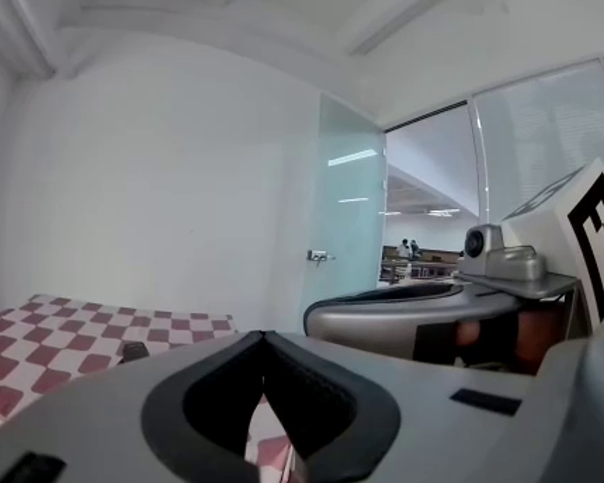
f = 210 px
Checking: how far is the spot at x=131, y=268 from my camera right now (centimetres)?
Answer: 103.9 centimetres, roughly.
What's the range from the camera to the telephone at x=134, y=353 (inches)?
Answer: The camera is 13.4 inches from the telephone at x=134, y=353.
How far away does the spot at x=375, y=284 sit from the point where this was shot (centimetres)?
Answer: Its depth is about 205.8 centimetres.
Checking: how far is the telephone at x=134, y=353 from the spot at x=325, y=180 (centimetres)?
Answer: Around 158.2 centimetres, point to point.
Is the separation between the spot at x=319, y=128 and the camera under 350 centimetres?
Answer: Yes
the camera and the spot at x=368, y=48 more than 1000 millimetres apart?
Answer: Yes
